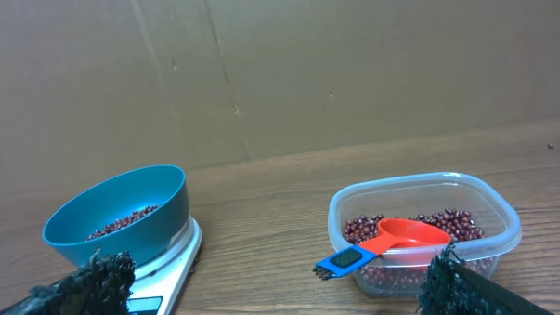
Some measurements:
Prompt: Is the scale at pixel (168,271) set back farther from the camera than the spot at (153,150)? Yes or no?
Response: no

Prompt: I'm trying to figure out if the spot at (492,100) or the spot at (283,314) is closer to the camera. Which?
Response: spot at (283,314)

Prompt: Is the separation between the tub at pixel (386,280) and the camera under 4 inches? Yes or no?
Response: no

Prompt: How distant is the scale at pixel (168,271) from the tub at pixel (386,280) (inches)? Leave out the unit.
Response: 9.6

